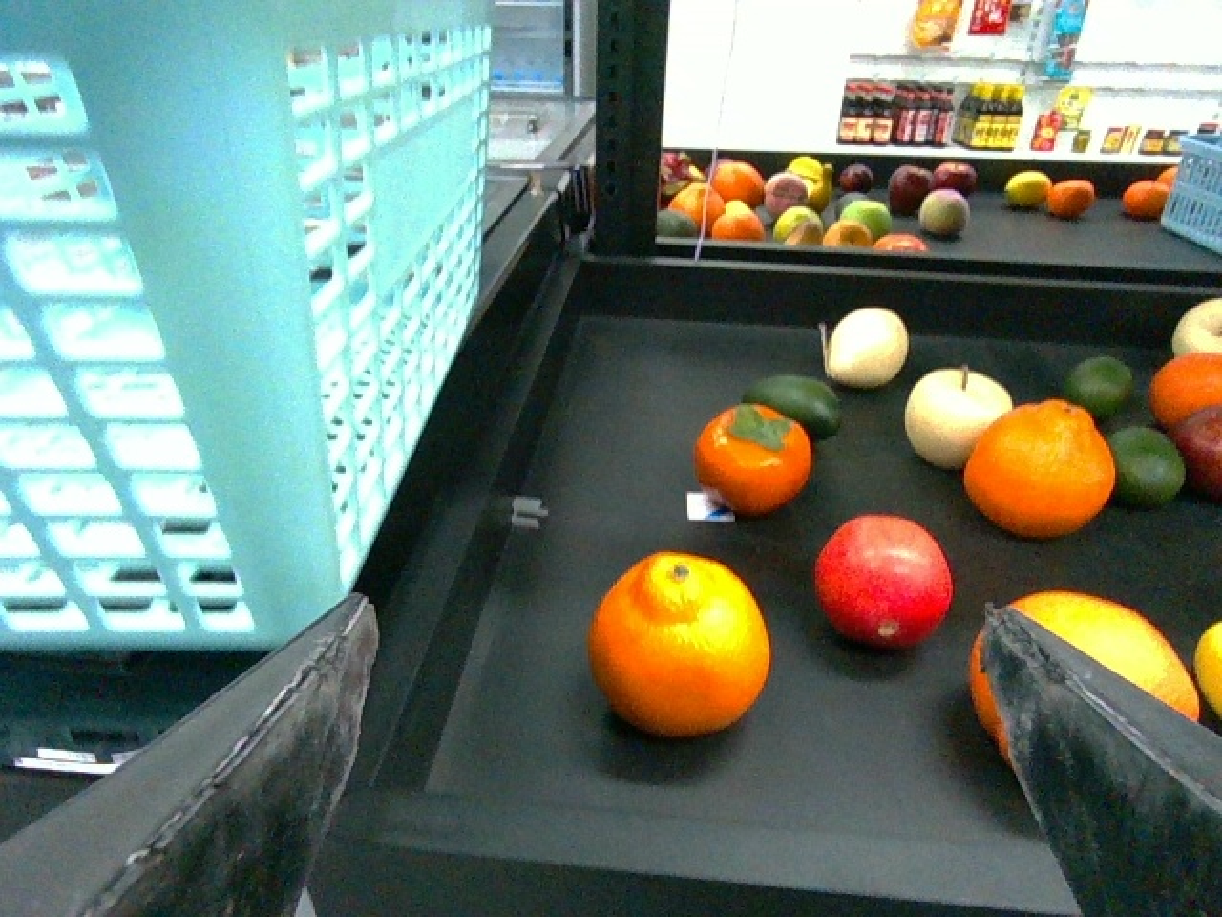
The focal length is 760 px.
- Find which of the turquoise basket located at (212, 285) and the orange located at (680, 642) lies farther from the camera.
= orange
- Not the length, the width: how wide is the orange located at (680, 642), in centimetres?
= 10.0
